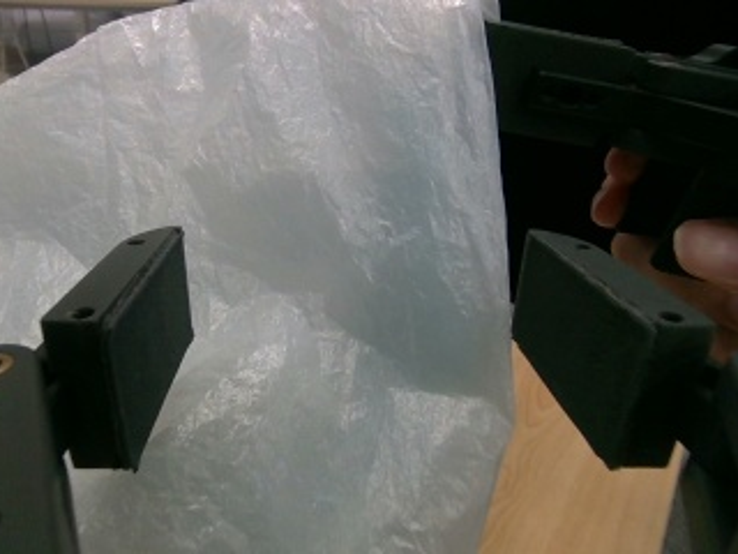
Which is the more faraway one, the spot at (x=683, y=238) or the spot at (x=107, y=460)? Return JSON. Answer: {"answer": "spot at (x=683, y=238)"}
Can you estimate how far the spot at (x=157, y=340) is from the spot at (x=169, y=259) (m)? Return JSON. Answer: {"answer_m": 0.015}
Give the depth of the spot at (x=157, y=340) relative to the camera. [m] Return JSON. Answer: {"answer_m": 0.086}
